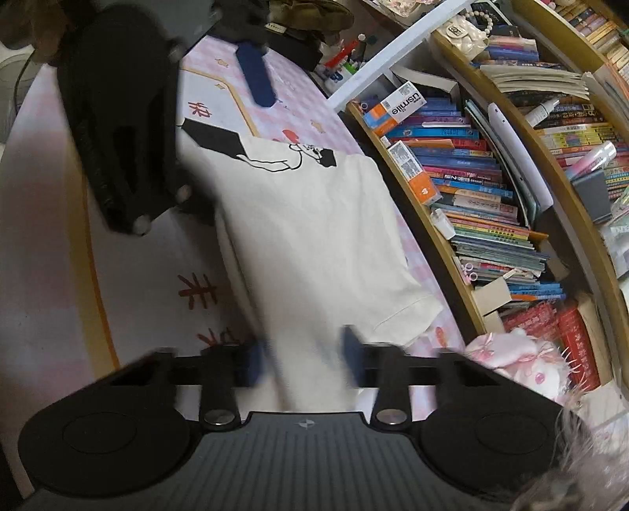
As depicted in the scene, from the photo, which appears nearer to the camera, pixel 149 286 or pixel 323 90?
pixel 149 286

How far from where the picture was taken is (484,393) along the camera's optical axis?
58 mm

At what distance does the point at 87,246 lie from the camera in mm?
125

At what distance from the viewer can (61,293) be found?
105 millimetres

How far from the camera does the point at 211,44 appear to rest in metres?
0.378

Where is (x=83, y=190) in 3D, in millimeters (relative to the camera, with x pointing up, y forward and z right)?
(43, 136, -132)

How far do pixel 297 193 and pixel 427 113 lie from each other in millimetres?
519

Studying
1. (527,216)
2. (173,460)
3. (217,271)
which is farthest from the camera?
(527,216)

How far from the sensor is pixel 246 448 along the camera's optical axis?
47 mm

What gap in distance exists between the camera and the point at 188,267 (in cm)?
16.6

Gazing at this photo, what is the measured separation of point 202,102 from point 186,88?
0.094 feet

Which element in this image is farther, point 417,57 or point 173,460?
point 417,57

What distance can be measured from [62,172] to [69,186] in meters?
0.013

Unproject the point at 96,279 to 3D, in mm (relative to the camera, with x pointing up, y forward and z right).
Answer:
(-9, 122, -105)

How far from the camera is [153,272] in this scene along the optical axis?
149 millimetres

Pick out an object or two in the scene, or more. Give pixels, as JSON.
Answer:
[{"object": "T-shirt", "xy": [314, 219]}]

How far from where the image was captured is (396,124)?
1.968 feet

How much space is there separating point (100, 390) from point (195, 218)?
0.486 ft
